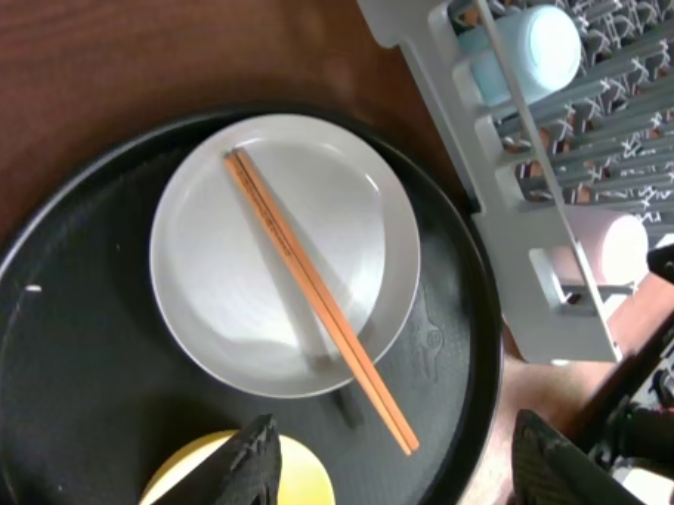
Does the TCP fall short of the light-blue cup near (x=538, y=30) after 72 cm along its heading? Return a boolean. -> False
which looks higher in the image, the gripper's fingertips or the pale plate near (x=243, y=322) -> The pale plate near (x=243, y=322) is higher in the image.
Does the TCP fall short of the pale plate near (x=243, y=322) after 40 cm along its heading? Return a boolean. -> False
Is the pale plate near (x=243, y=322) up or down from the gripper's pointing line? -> For pointing at the pale plate near (x=243, y=322), the required vertical shift in the tool frame is down.
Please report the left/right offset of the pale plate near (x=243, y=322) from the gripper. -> 10.4 cm left to line up with the pale plate near (x=243, y=322).
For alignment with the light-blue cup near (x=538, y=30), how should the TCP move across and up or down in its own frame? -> To line the gripper up with the light-blue cup near (x=538, y=30) in its own frame, it should move 9.4 cm right and 7.4 cm up.
